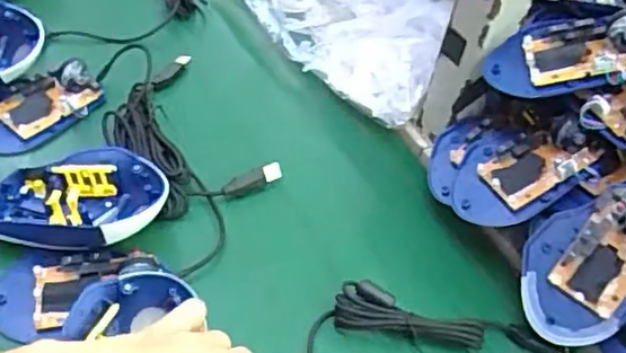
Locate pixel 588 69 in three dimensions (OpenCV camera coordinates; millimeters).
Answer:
(180, -70, 442)

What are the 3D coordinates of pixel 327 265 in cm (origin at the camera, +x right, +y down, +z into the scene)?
(1.1, 6.6, 50.4)

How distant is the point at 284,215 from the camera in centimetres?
51.6

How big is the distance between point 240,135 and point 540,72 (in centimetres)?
23.0

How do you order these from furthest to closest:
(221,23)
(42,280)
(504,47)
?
(221,23) → (504,47) → (42,280)

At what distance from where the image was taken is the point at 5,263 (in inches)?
17.71

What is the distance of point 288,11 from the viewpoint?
66.9 centimetres

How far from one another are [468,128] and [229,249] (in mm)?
206

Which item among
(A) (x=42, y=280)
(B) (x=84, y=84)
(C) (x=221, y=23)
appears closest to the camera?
(A) (x=42, y=280)

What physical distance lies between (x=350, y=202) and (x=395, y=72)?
0.391 ft

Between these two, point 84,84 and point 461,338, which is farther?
point 84,84

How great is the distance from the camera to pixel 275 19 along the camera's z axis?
643 millimetres

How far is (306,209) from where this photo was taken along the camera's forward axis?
52.1 centimetres

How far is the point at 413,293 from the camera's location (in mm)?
503

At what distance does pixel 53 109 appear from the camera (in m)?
0.53

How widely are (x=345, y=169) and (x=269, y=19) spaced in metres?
0.19

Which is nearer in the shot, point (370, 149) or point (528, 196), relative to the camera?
point (528, 196)

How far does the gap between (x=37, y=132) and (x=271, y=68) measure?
0.665 feet

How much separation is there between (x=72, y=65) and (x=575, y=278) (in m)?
0.41

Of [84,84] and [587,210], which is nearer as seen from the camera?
[587,210]

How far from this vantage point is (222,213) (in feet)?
1.65

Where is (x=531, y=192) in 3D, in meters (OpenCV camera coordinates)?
(0.148, 0.011, 0.459)

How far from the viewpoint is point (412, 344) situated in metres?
0.45
